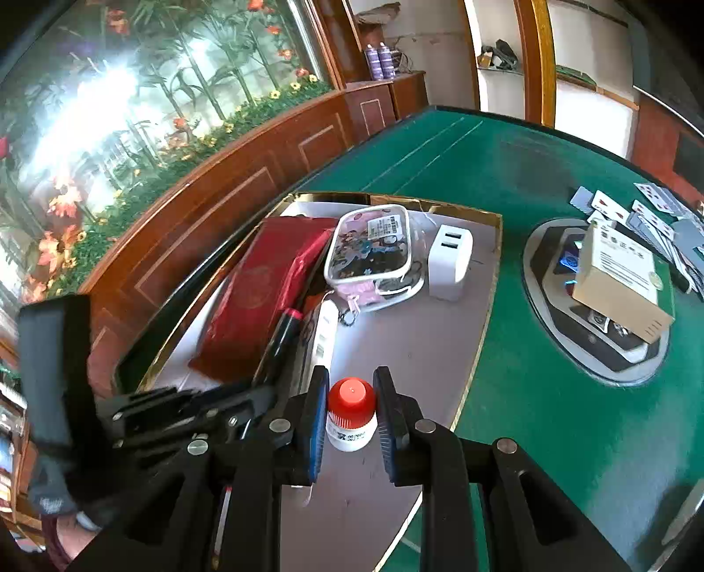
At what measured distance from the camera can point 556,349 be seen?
0.157 m

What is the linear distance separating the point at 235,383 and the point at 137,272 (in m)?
0.861

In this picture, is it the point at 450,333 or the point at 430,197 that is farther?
the point at 430,197

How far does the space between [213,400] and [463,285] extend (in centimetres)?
18.8

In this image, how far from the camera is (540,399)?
0.142 m

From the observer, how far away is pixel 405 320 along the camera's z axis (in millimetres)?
201

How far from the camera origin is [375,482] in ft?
0.459

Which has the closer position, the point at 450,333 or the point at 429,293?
the point at 450,333

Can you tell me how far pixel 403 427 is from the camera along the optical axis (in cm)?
7.6

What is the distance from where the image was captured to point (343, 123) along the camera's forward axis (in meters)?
1.122

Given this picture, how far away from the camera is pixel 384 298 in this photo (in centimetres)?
19.0

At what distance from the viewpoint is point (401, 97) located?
3.636 feet

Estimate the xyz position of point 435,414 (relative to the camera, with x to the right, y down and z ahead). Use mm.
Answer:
(56, 70, 156)

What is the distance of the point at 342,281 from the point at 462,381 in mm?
107

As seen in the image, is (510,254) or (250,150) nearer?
(510,254)

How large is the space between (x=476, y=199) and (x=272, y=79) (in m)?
1.113

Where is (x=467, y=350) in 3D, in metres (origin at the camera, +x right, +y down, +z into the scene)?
(0.083, 0.033, 0.175)
